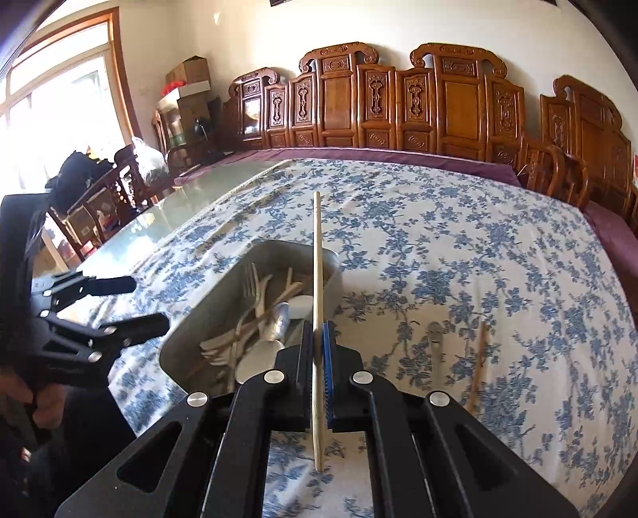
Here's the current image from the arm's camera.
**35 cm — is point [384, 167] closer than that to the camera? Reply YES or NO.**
NO

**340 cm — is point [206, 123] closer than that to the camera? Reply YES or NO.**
YES

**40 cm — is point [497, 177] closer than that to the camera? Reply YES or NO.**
NO

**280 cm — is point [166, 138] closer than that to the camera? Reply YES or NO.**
YES

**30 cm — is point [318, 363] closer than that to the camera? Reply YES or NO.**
YES

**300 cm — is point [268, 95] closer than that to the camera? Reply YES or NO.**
YES

